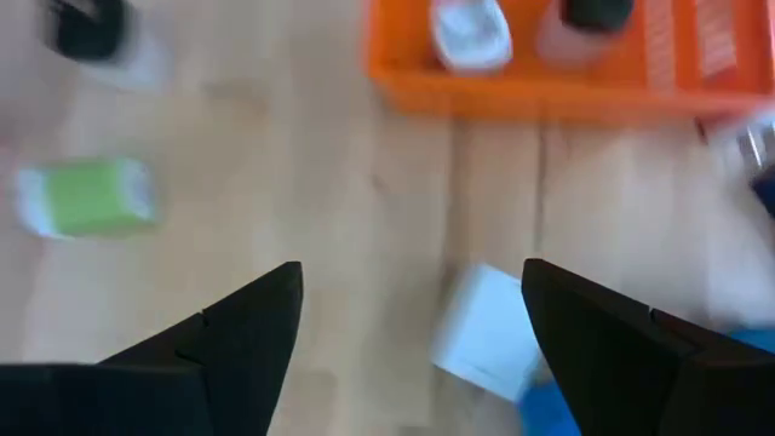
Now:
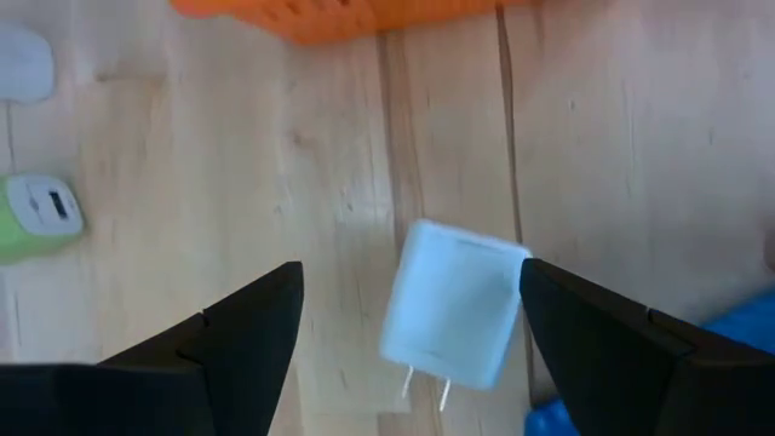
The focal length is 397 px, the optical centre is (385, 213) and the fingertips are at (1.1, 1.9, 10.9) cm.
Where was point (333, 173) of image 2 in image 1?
[401, 216]
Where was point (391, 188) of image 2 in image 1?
[445, 237]
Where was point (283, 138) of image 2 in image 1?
[365, 180]
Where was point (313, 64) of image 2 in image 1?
[402, 127]
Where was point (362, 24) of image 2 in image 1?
[442, 105]
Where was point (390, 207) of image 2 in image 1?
[441, 252]
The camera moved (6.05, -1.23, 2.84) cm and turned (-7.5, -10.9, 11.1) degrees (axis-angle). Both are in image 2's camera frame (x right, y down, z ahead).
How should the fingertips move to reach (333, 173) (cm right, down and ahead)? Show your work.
Same point in image 1: (401, 216)
Lens distortion: small
With the camera's turn undone = (401, 216) rotated by (7.5, 10.9, -11.1) degrees = (473, 153)
Shift in x = 473 - 333 = 140 px
Pixels from centre = 473 - 385 = 88 px
Depth = (focal length × move right - pixels from centre × move ahead) / shift = (397 × 6.05 - 88 × 2.84) / 140 = (2401.85 - 249.92) / 140 = 2151.93 / 140 = 15.4 cm
Right of the camera = (x - centre x) × depth / focal length = (333 - 385) × 15.4 / 397 = -2.0 cm
Down from the camera = (y - centre y) × depth / focal length = (173 - 213) × 15.4 / 397 = -1.6 cm
From the fingertips = (right, down, depth) - fingertips = (-2.0, -1.6, 15.4) - (1.1, 1.9, 10.9) = (-3.1, -3.5, 4.5) cm
Between the fingers? no
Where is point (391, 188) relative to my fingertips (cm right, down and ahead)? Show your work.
Same point in image 1: (445, 237)
Lens distortion: small
With the camera's turn undone = (445, 237) rotated by (7.5, 10.9, -11.1) degrees = (524, 165)
Shift in x = 524 - 391 = 133 px
Pixels from centre = 524 - 385 = 139 px
Depth = (focal length × move right - pixels from centre × move ahead) / shift = (397 × 6.05 - 139 × 2.84) / 133 = (2401.85 - 394.76) / 133 = 2007.09 / 133 = 15.1 cm
Right of the camera = (x - centre x) × depth / focal length = (391 - 385) × 15.1 / 397 = 0.2 cm
Down from the camera = (y - centre y) × depth / focal length = (188 - 213) × 15.1 / 397 = -1.0 cm
From the fingertips = (right, down, depth) - fingertips = (0.2, -1.0, 15.1) - (1.1, 1.9, 10.9) = (-0.9, -2.9, 4.2) cm
Between the fingers? no
